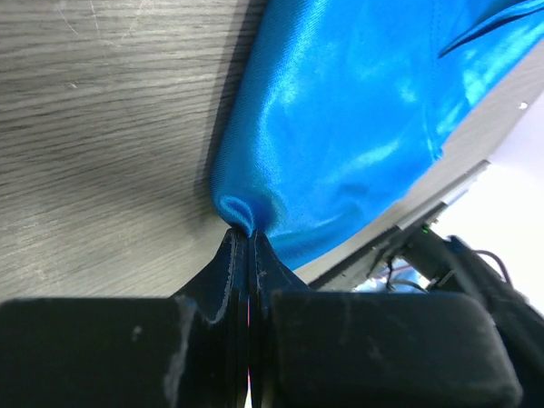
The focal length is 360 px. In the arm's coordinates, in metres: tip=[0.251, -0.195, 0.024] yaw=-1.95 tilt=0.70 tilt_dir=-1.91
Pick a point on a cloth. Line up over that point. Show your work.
Cloth: pixel (369, 64)
Spot straight below the gripper: (224, 213)
Gap right in the image: about 0.076 m
Gap up in the image: about 0.047 m
Image right, in the arm's axes = (cos(yaw), sin(yaw)) = (cos(-1.95), sin(-1.95)) = (-0.370, -0.929)
Image up, in the arm's axes = (-sin(yaw), cos(yaw)) = (0.929, -0.370)
Move = gap right * image right + gap up * image up = 0.076 * (-0.370, -0.929) + 0.047 * (0.929, -0.370) = (0.016, -0.088) m
Goal = tip + move = (0.251, -0.195) + (0.016, -0.088) = (0.267, -0.283) m
Distance to move = sqrt(0.016^2 + (-0.088)^2) = 0.089 m
Lined up already (within 0.02 m)? 0.089 >= 0.02, so no
